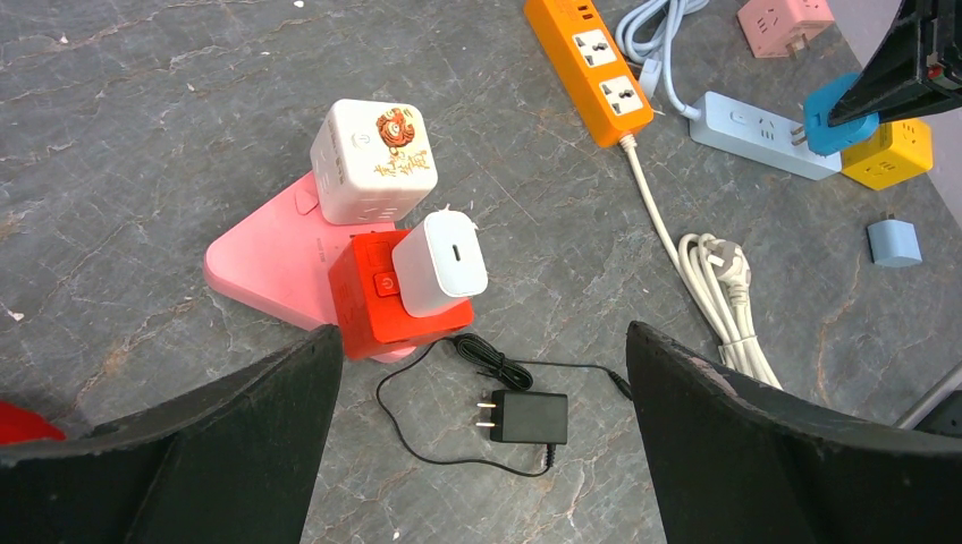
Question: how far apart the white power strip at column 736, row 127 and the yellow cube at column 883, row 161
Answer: 7.2 inches

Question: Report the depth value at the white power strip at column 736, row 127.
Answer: 18.5 inches

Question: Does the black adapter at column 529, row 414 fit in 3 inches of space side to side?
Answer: Yes

